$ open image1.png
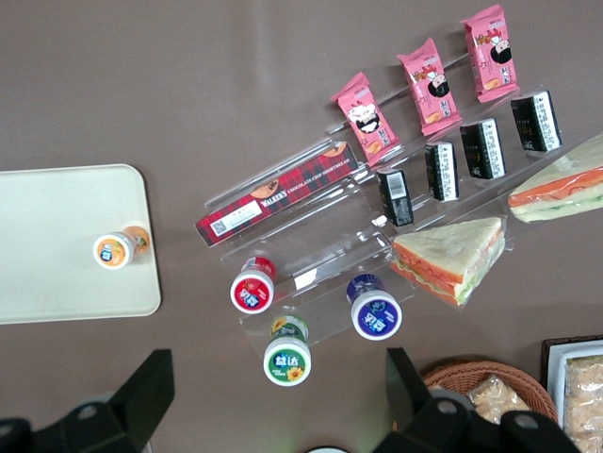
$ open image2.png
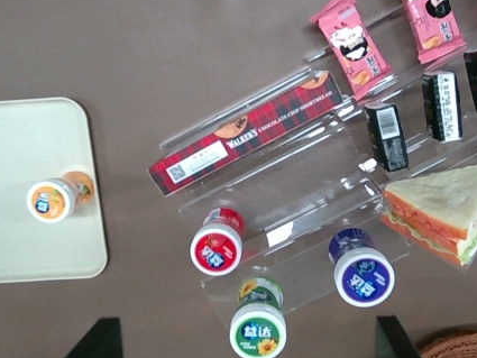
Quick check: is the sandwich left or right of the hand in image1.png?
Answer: right
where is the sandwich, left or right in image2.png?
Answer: right
